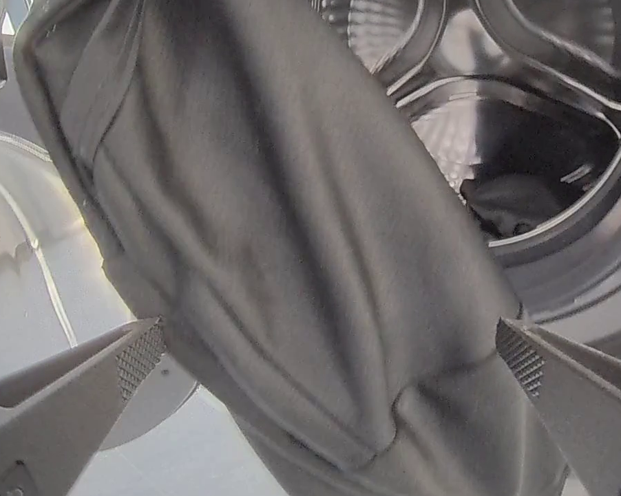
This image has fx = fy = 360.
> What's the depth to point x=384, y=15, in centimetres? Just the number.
41
